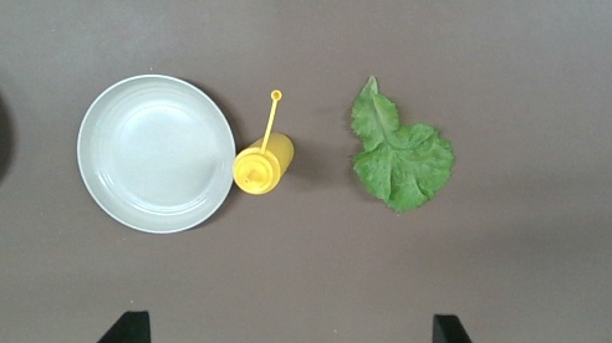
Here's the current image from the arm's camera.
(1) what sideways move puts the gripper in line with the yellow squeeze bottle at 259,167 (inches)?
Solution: 2.0 in to the left, approximately.
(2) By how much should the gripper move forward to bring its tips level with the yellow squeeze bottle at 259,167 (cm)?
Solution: Approximately 29.9 cm.
